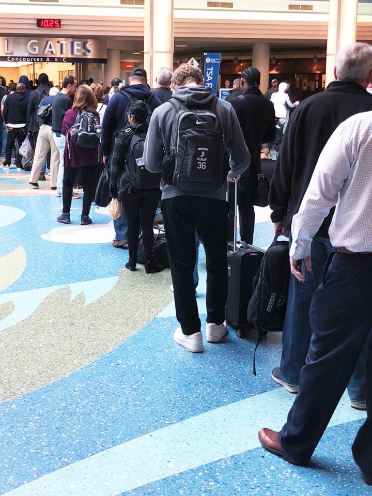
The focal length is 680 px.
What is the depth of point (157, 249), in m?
5.918
